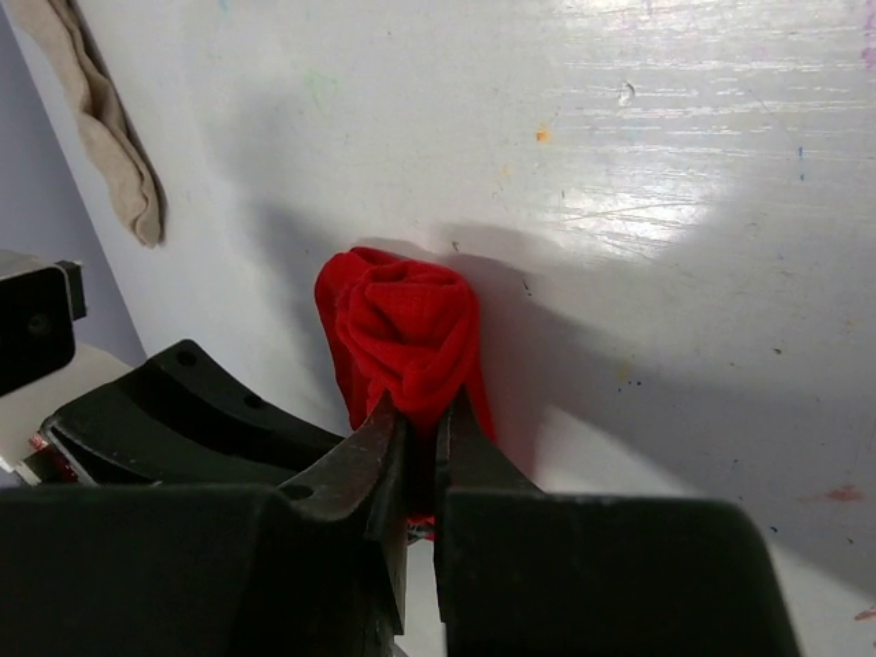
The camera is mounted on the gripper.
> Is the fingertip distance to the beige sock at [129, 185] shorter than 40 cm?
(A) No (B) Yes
B
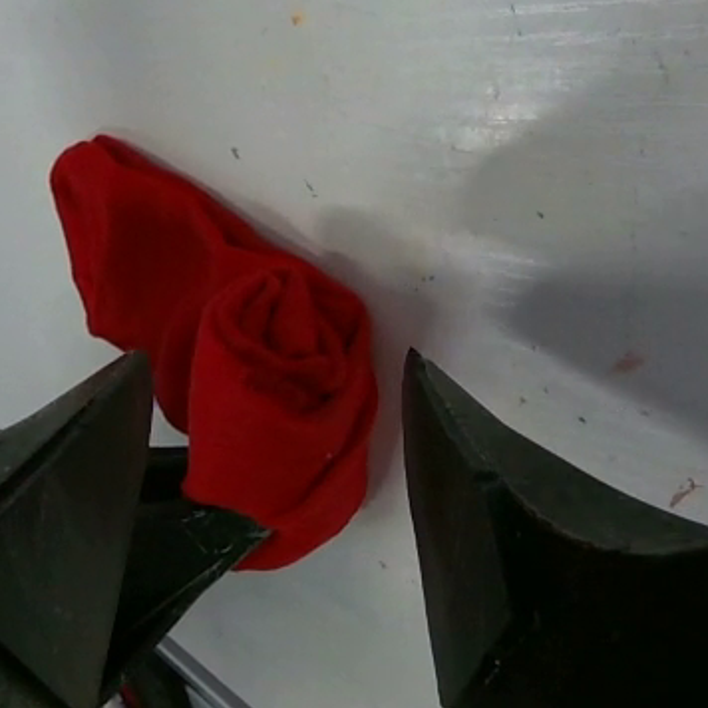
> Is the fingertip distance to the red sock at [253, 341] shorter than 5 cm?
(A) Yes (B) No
A
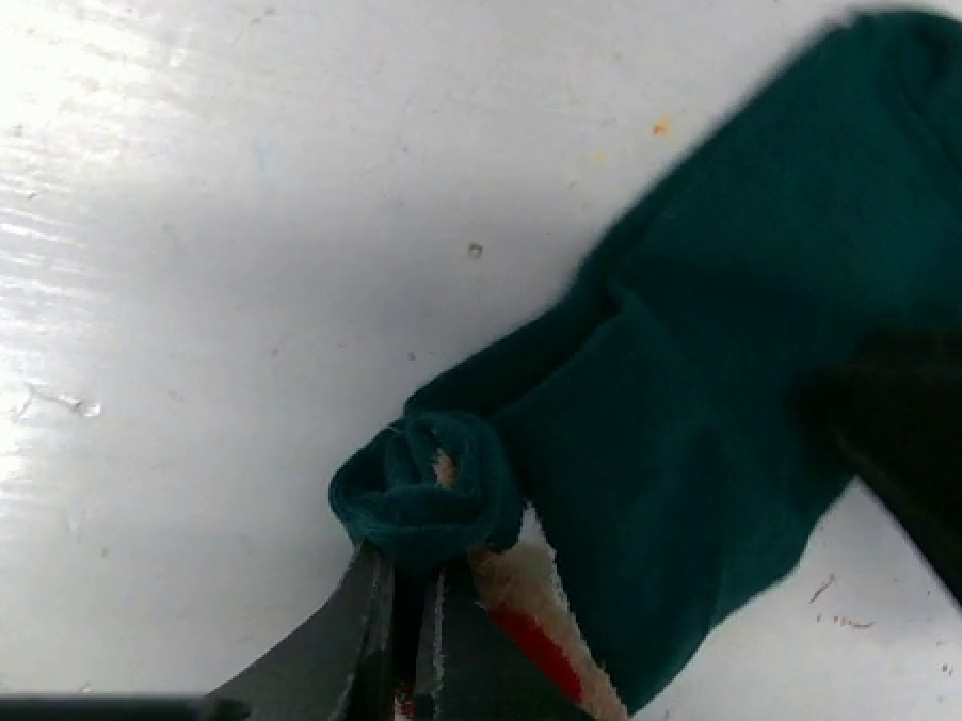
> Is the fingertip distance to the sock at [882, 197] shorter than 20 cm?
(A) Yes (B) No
A
